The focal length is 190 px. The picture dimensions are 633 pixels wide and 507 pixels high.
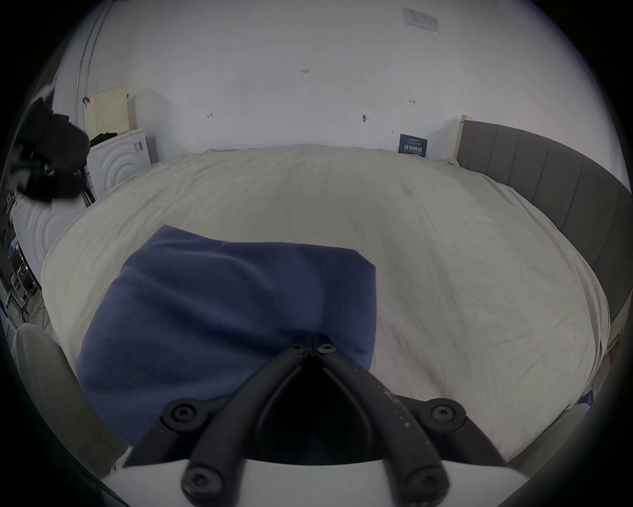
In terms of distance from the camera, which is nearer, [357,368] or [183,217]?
[357,368]

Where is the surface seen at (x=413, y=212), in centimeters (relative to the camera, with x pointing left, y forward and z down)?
(-15.4, 26.9, -6.7)

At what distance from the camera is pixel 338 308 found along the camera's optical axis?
0.394ft

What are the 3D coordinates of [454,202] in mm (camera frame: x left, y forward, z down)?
(-287, 312, -106)

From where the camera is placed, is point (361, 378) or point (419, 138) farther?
point (419, 138)

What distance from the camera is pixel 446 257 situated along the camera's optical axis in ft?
0.630

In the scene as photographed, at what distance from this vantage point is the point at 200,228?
22.7 centimetres

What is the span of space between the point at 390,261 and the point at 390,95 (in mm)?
1098

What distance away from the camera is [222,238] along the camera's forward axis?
21.0 centimetres

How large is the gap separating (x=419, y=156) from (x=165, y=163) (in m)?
1.561

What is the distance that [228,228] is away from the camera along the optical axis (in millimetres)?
226

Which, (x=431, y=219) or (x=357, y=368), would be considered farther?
(x=431, y=219)

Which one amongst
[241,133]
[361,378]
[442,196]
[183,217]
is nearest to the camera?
[361,378]

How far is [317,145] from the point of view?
0.953m

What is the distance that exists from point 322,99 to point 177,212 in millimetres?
995

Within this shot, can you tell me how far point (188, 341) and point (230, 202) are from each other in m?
0.239

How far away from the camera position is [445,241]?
0.703 ft

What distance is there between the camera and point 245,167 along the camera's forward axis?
460mm

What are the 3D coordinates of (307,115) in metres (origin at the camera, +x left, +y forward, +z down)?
(0.052, 0.880, -0.791)

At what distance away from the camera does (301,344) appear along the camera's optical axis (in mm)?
92

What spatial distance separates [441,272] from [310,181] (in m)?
0.285

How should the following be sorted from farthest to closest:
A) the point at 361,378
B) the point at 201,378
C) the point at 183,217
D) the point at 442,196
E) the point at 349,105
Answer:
the point at 349,105
the point at 442,196
the point at 183,217
the point at 201,378
the point at 361,378

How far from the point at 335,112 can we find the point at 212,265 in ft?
3.596
